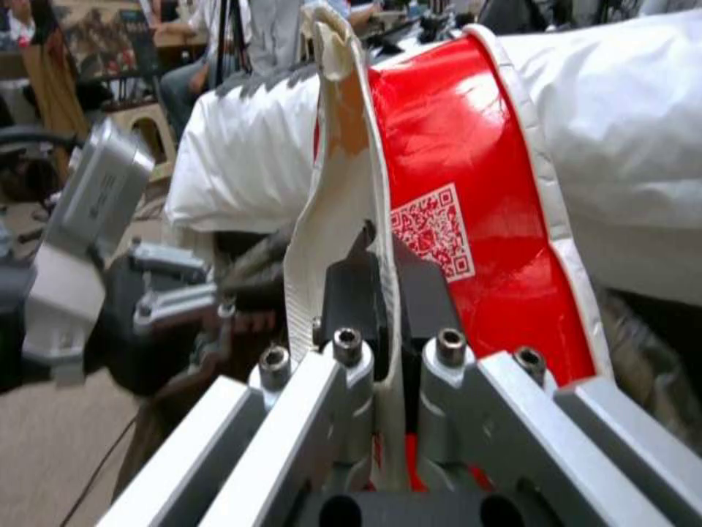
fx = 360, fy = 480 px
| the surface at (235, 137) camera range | 30 inches |
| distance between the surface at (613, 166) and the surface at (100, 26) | 94 inches |
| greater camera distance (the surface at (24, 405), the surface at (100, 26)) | The surface at (100, 26) |
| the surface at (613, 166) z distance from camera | 15 inches |
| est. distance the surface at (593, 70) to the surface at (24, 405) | 51 inches |
